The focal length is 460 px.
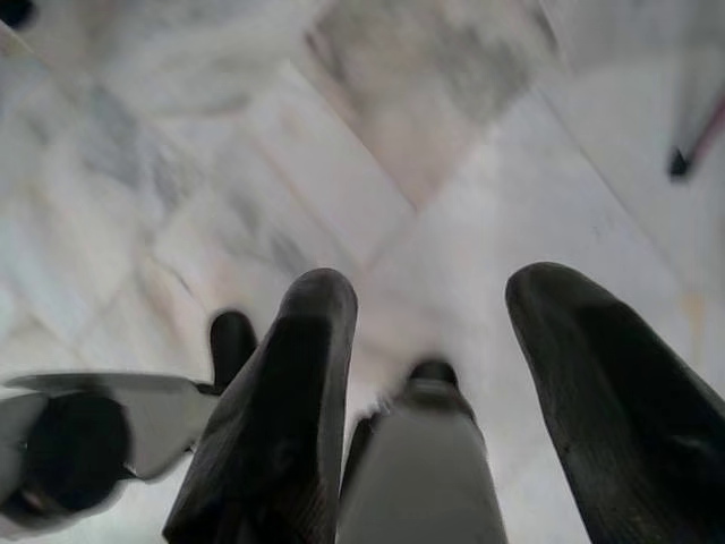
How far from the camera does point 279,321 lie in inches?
3.25

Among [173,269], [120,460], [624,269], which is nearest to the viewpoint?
[120,460]

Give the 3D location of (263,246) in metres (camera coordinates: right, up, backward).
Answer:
(-0.141, 0.033, -0.657)

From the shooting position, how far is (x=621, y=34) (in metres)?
0.59

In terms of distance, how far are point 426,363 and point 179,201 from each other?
43.6 cm

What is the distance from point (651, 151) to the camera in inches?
22.62

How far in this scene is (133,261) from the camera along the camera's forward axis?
696 mm

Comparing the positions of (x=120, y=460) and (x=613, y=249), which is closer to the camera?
(x=120, y=460)

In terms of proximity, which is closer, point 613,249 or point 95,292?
point 613,249

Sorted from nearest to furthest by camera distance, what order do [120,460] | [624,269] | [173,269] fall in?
1. [120,460]
2. [624,269]
3. [173,269]

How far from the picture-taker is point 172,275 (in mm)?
680

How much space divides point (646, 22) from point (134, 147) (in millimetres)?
756

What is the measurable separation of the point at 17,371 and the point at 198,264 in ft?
1.15

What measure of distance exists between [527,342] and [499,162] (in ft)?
1.84

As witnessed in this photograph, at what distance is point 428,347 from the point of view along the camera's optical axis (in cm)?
60.3

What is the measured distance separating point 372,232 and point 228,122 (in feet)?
0.92

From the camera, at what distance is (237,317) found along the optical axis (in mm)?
654

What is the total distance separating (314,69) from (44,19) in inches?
22.53

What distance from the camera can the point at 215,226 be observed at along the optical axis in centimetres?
67.4

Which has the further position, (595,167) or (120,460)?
(595,167)

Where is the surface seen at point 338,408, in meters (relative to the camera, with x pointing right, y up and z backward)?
(-0.004, -0.021, -0.070)

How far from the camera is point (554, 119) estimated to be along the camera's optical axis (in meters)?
0.60

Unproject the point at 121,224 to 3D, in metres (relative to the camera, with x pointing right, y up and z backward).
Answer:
(-0.372, 0.070, -0.706)
